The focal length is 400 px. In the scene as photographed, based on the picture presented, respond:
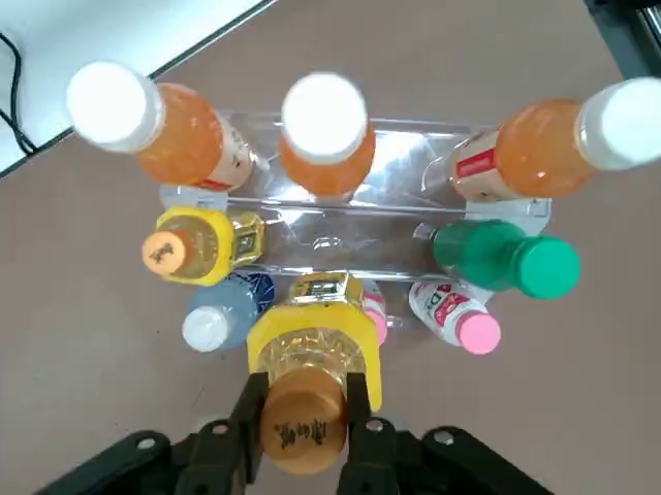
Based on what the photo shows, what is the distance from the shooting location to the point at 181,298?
576 millimetres

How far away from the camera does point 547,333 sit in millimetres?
580

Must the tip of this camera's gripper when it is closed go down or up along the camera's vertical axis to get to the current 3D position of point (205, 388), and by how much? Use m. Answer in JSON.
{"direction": "down", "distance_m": 0.150}

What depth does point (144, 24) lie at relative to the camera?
0.543 metres

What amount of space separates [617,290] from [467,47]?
0.407 metres

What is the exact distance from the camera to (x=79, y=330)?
578 millimetres

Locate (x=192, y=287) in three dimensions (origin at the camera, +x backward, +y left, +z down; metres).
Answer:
(-0.575, 0.200, 0.055)

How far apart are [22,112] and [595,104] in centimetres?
67.8

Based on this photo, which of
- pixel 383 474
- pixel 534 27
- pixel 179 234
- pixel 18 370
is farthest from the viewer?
pixel 18 370

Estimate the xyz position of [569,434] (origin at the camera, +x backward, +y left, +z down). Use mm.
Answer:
(-591, -354, 277)

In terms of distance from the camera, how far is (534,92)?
54.9 cm

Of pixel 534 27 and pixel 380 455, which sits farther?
pixel 534 27

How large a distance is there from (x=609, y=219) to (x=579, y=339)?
0.180 m

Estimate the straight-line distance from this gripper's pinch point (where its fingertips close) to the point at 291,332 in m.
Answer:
0.029

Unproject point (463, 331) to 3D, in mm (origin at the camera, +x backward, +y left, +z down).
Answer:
(-380, -125, 78)

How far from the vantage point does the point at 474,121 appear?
553 millimetres

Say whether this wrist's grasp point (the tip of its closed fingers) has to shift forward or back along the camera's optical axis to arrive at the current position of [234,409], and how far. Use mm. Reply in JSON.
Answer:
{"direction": "back", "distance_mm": 33}

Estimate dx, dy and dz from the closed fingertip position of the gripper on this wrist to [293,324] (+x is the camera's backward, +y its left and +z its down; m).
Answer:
(-0.026, 0.009, -0.020)

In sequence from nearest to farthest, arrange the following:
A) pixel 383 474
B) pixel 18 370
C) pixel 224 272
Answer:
pixel 383 474 → pixel 224 272 → pixel 18 370

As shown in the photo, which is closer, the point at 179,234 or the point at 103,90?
the point at 103,90

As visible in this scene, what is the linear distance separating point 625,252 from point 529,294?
0.405m

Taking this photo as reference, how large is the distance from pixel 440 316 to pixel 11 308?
599mm

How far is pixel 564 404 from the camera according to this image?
58.8 centimetres

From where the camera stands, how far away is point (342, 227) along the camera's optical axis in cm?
53.4

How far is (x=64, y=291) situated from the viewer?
574 mm

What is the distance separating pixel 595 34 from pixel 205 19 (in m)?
0.534

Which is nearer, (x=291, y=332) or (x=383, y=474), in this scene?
(x=383, y=474)
